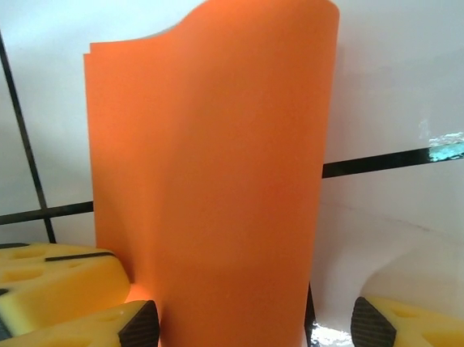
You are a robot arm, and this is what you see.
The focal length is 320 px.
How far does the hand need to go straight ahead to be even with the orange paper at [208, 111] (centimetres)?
1.4 centimetres along the approach axis.

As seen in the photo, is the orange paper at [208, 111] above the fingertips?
Yes.

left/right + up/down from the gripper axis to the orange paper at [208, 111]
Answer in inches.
Go 0.5 inches left and 2.2 inches up.

